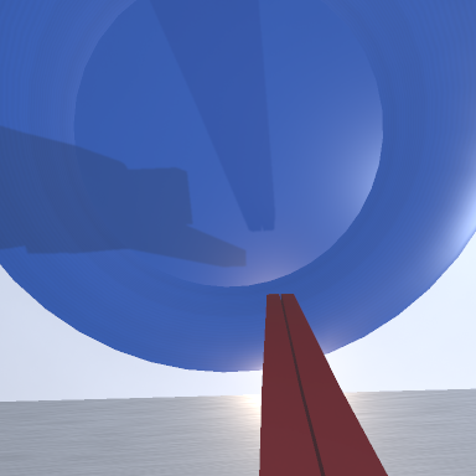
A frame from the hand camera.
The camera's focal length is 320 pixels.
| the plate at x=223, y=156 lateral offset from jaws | Left: 2.4 cm. |
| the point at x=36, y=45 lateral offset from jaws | Left: 8.8 cm. |
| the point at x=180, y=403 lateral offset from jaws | Left: 5.4 cm. |
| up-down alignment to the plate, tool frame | Up: 5.5 cm. |
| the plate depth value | 13.6 cm. |
